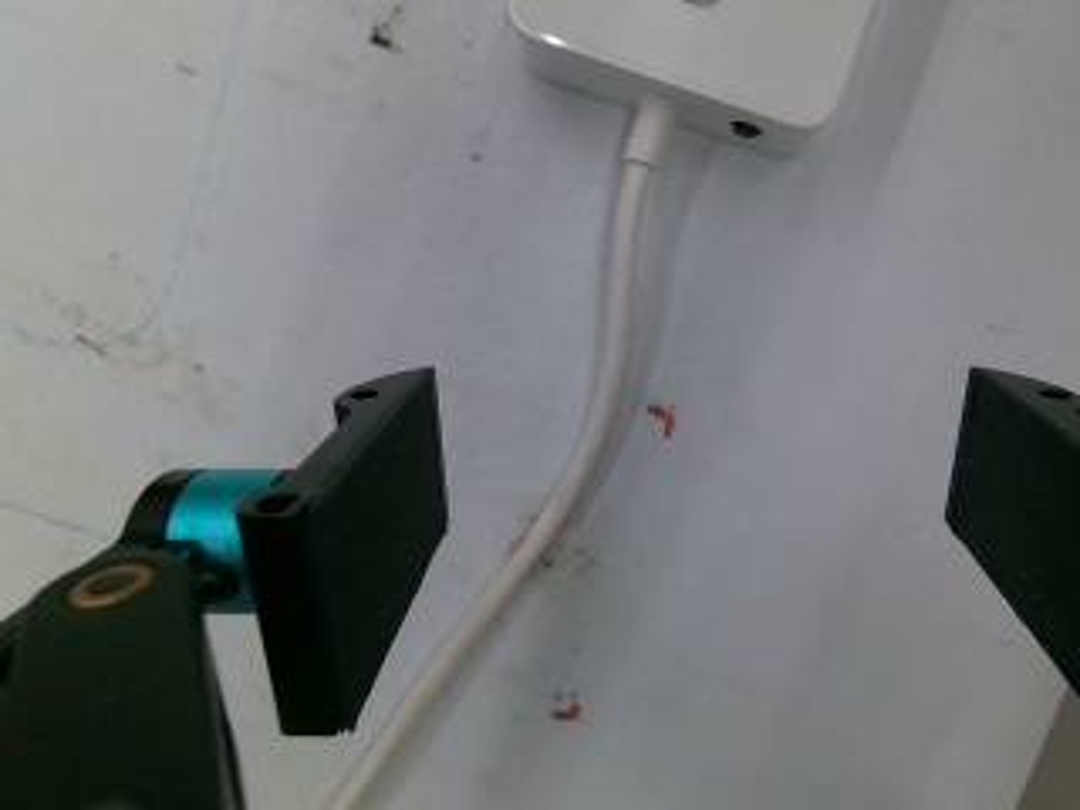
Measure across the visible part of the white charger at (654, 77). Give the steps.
Actual span ≈ 8.2 cm
Endpoints: (545, 77), (848, 77)
Span in pixels = 848 - 545 = 303 px
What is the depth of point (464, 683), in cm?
22.7
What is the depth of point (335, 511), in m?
0.075
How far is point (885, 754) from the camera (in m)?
0.227
